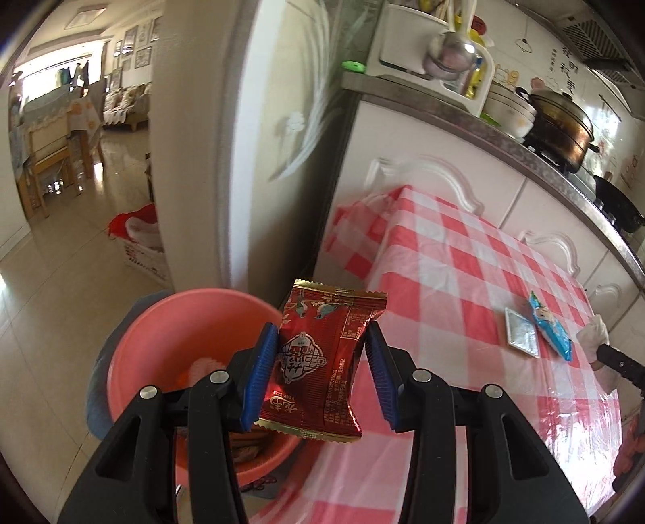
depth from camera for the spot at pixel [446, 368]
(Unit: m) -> about 0.184 m
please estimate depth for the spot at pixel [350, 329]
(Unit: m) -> about 0.108 m
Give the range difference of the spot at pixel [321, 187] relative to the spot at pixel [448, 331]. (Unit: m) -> about 0.527 m
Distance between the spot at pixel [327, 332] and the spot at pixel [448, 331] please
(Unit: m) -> about 0.164 m
